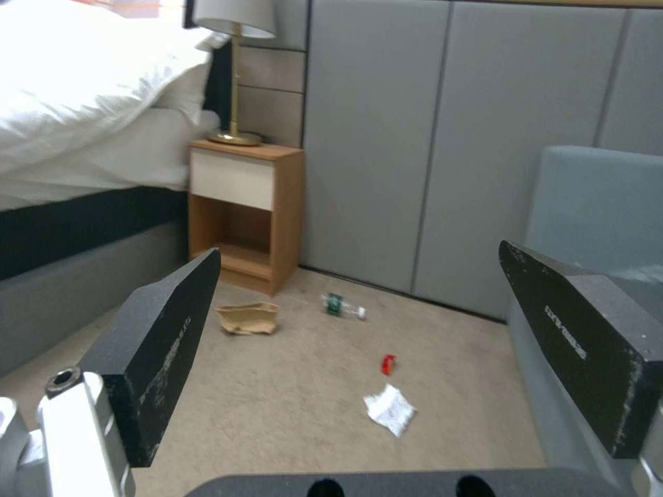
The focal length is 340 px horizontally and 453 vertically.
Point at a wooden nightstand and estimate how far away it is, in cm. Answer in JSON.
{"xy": [245, 188], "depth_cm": 133.6}
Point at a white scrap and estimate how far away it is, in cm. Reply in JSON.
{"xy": [390, 409], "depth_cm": 93.7}
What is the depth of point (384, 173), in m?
1.405
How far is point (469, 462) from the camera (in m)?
0.830
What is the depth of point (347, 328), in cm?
126.0
